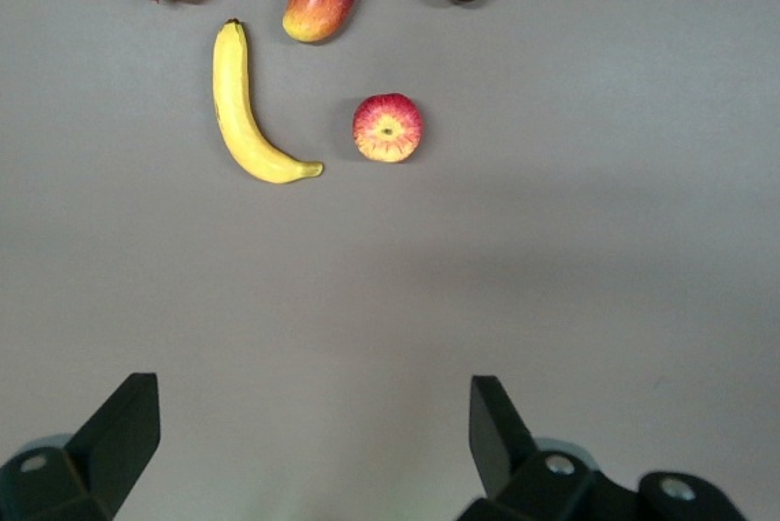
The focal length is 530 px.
Q1. From this camera angle, which side of the apple located at (387, 122) should you search to find the banana located at (268, 163): right or left?
Options: left | right
A1. left

Q2. If a perception system reported the apple located at (387, 122)'s side relative to the gripper in the camera view with left and right swapped by a bug, which side would it report, left or right?
Options: right | left
A2. left

Q3. If you faced the camera, which of your ears, left or right, would be farther from the banana located at (268, 163)?
Options: right | left
A3. left

